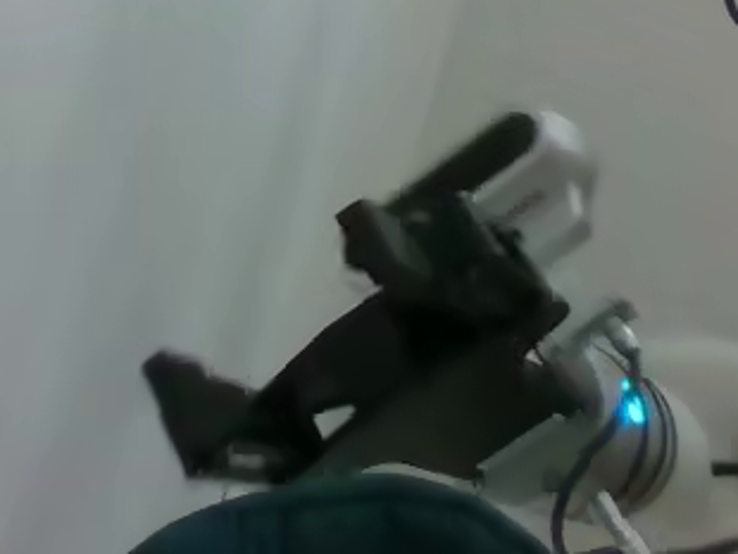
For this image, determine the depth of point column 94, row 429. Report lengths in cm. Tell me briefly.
Seen from the camera, point column 94, row 429 lies at a depth of 101.6 cm.
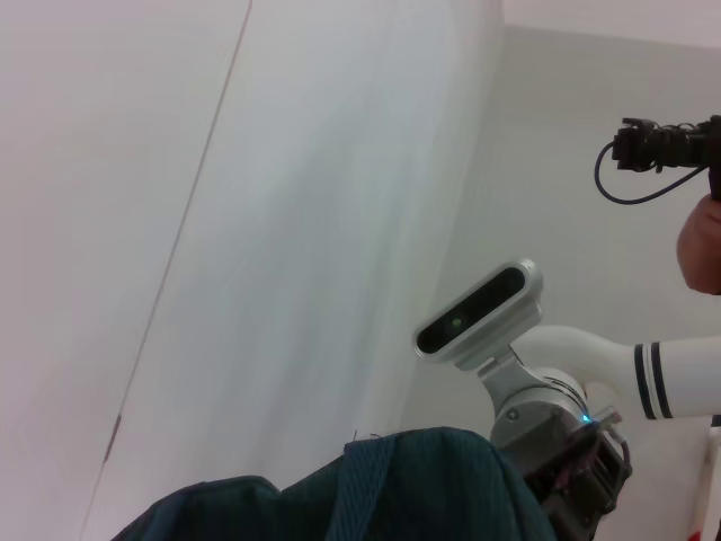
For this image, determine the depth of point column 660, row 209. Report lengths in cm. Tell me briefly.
Seen from the camera, point column 660, row 209 lies at a depth of 168.0 cm.
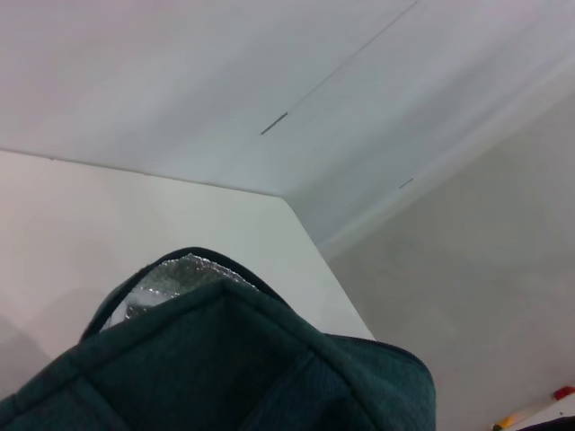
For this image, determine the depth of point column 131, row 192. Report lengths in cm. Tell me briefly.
Seen from the camera, point column 131, row 192 lies at a depth of 55.5 cm.
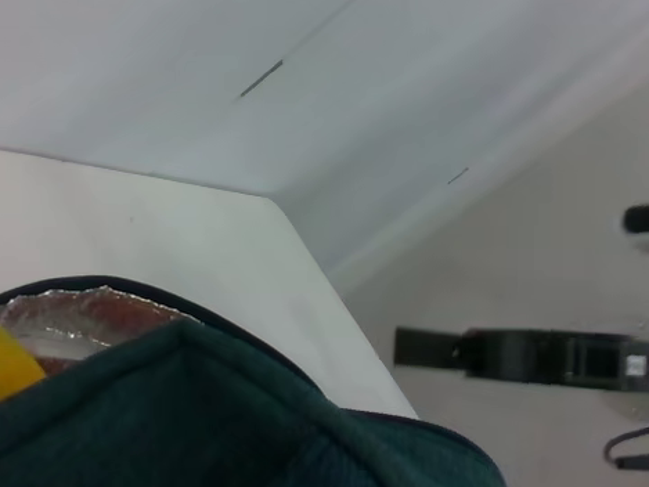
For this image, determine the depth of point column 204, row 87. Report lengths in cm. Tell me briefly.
Seen from the camera, point column 204, row 87 lies at a depth of 60.7 cm.
